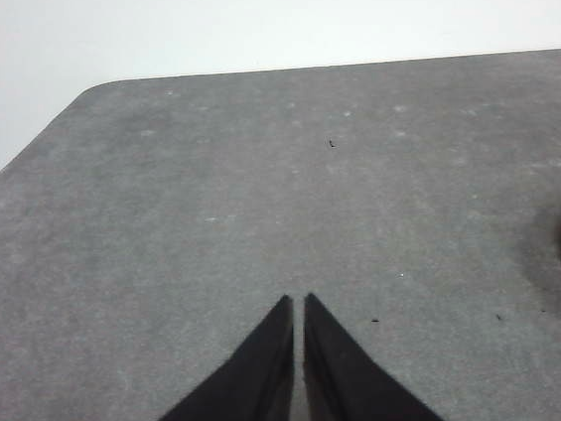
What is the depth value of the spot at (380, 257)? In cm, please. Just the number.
32.4
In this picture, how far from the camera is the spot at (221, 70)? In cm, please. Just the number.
69.5
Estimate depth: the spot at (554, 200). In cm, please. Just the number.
36.2
